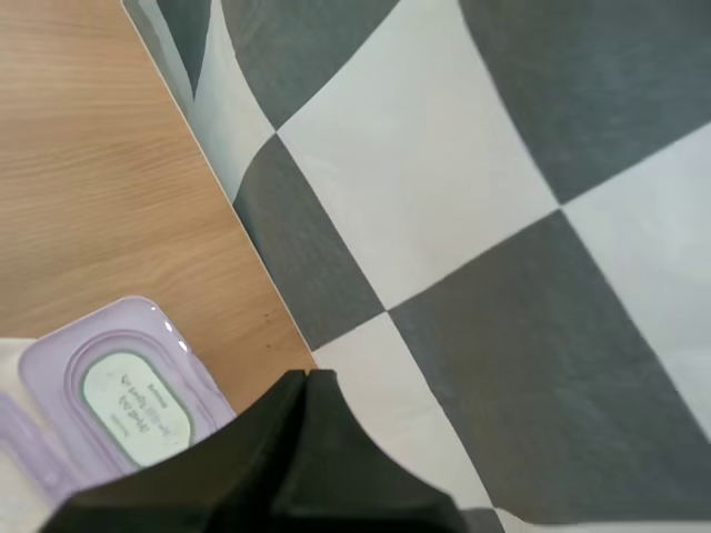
Q1. Please report the distance between the lens and the spot at pixel <419, 284>.
A1. 279 mm.

Q2. Would you say the spot at pixel <11, 237> sits under 110 mm away from the camera? Write 1 for yes and 0 for no.
A2. 0

Q3. How much further away from here is the spot at pixel <441, 273> than the spot at pixel <664, 209>?
A3. 96 mm.

Q4. How far back from the lens is the spot at pixel <82, 48>?
A4. 341 mm.

Q5. How long would a straight line from the spot at pixel <231, 197> to the spot at pixel <380, 229> be?
A5. 151 mm.

Q6. Quick check: how far is the spot at pixel <11, 237> from the spot at pixel <82, 48>?
A6. 176 mm.

